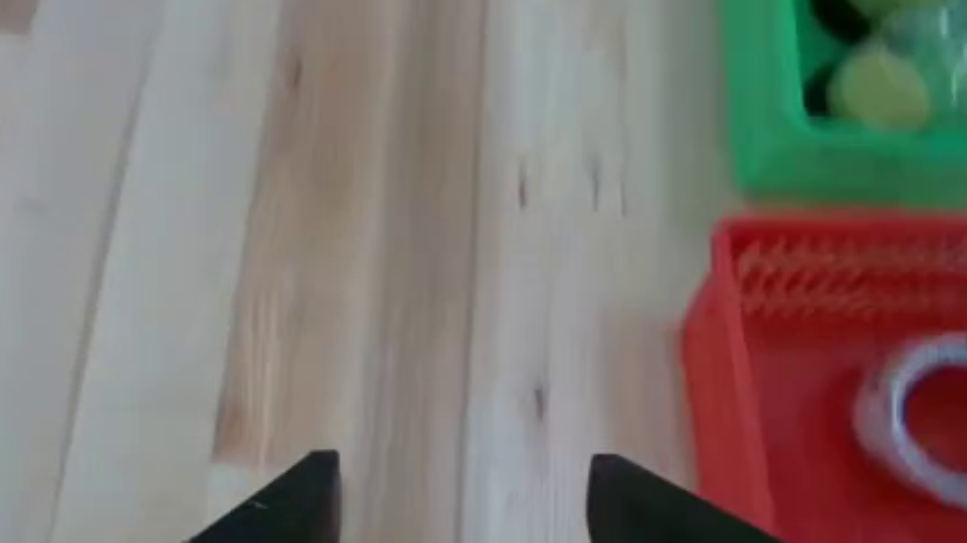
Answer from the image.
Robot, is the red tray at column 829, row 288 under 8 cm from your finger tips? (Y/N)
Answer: N
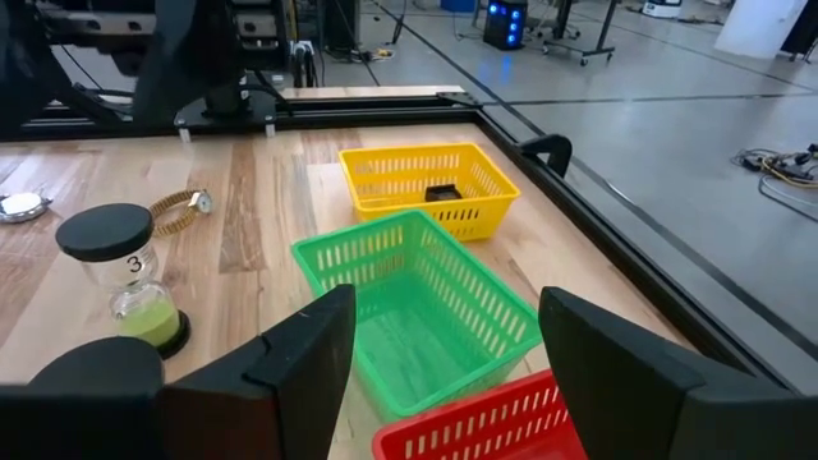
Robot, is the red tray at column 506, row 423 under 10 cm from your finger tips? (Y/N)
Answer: N
